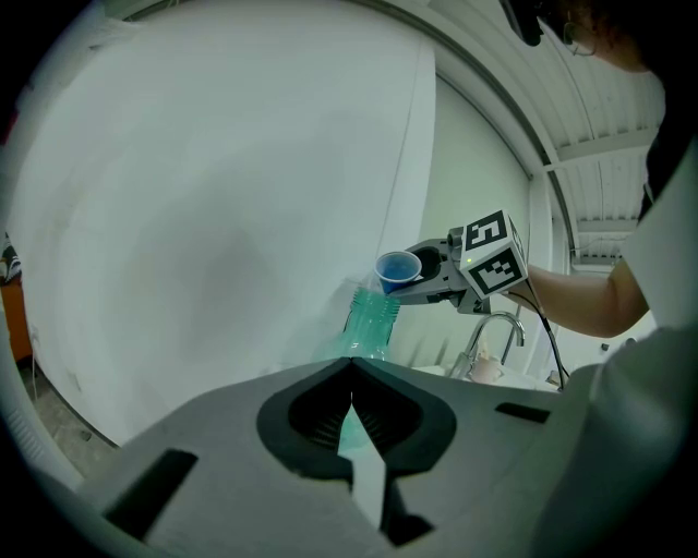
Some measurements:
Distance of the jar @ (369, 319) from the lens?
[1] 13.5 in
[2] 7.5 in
2
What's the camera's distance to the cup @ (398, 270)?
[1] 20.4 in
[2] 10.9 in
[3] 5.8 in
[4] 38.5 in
2
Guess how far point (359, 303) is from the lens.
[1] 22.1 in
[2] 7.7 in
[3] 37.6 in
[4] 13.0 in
2
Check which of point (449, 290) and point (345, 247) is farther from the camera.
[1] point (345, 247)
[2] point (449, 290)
1
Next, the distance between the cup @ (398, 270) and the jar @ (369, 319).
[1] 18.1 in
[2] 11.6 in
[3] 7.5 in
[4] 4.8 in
4
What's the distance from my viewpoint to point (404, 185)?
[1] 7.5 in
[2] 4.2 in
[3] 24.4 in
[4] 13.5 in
4
